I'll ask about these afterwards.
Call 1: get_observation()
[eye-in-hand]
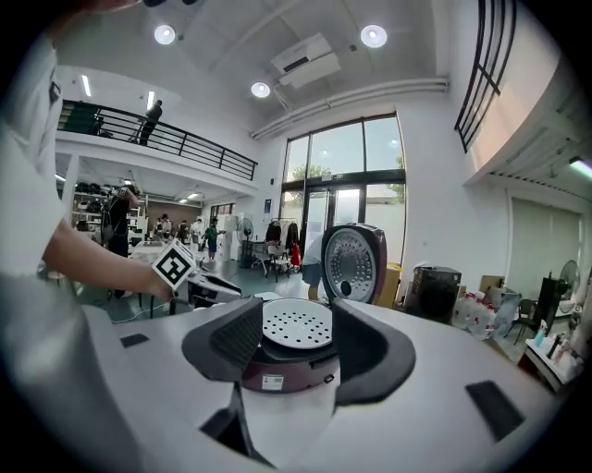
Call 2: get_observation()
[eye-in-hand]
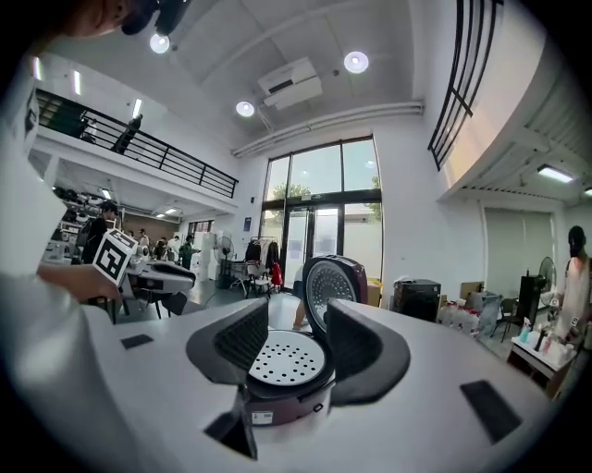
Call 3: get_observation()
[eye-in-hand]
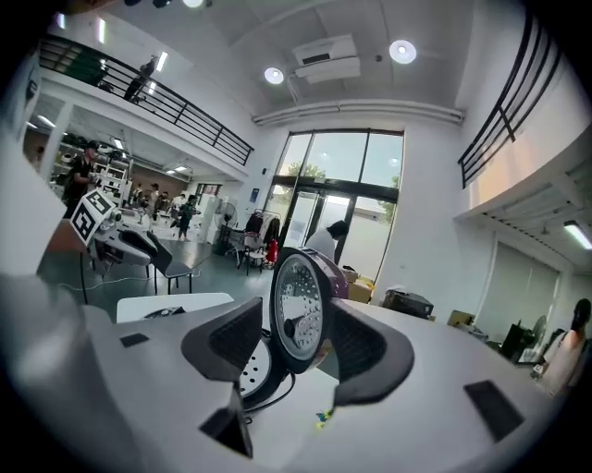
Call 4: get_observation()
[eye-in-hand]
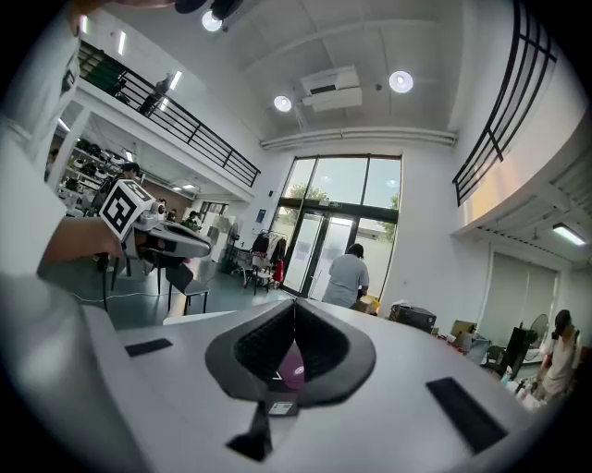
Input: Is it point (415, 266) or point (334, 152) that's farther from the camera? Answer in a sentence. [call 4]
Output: Point (334, 152) is more distant.
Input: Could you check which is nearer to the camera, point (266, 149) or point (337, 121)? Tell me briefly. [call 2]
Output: Point (337, 121), I think.
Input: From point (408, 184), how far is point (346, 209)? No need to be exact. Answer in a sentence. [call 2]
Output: It comes to 1.6 m.
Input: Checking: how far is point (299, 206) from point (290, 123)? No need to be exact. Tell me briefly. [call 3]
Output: approx 3.0 m
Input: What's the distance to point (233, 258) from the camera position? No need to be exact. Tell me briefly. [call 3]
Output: Close to 3.8 m.
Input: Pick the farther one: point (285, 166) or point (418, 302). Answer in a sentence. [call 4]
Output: Point (285, 166) is further away.
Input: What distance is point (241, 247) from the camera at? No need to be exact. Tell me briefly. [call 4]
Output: Maybe 4.6 m.
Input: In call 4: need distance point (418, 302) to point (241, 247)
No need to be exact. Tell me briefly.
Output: Best guess: 5.1 m.
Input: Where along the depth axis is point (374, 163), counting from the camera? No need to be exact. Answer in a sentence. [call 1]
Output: Point (374, 163) sits about 3.0 m away.
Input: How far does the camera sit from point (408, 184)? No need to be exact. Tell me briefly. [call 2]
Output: About 2.5 m.
